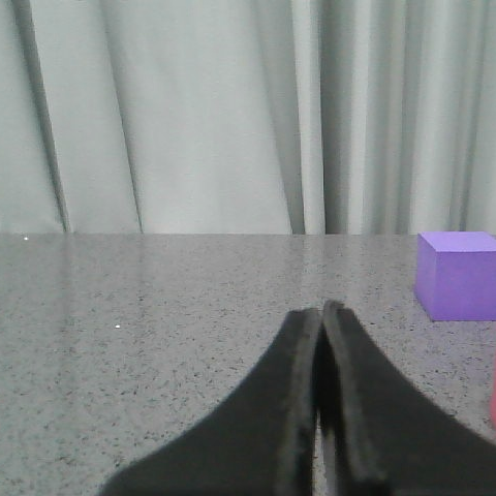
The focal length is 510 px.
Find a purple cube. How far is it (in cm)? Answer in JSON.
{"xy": [464, 268], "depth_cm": 40.4}
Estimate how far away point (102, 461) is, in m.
0.254
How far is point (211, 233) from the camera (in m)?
0.676
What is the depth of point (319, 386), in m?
0.109
